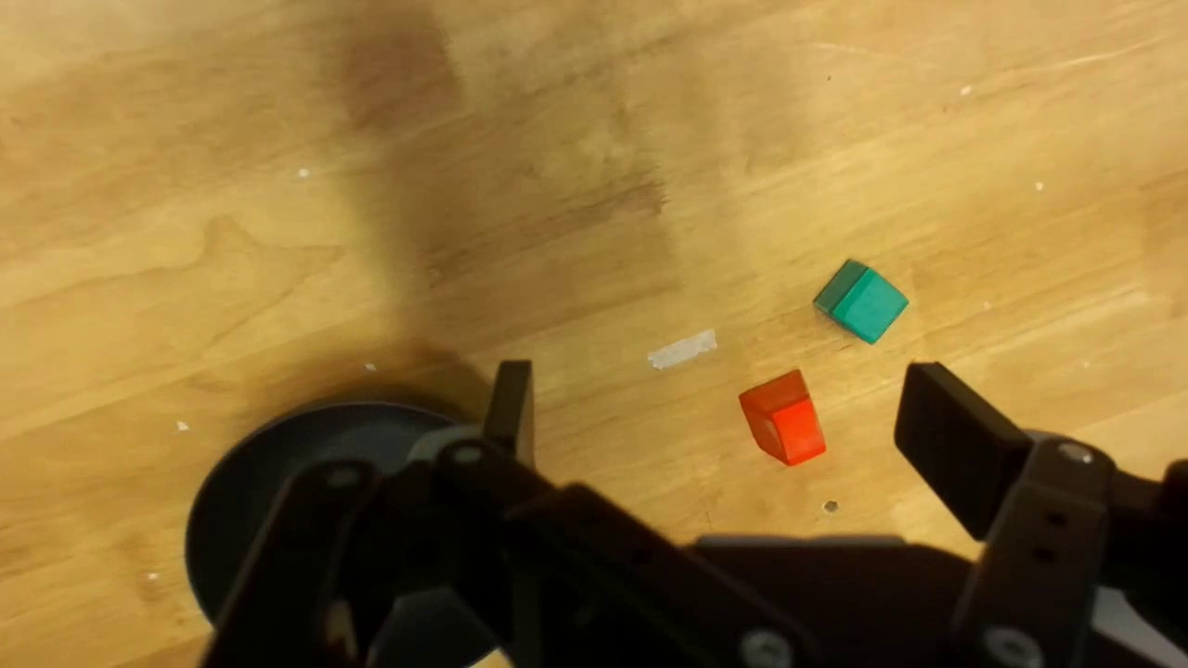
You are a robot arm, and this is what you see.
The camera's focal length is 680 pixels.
The distance between the lens and the white strip is 15.3 inches.
The width across the green block at pixel (863, 301) works out to 1.7 inches.
The z-distance from the camera to the green block at pixel (863, 301) is 15.0 inches.
Judging by eye, the orange block at pixel (784, 418) is 15.1 inches from the camera.
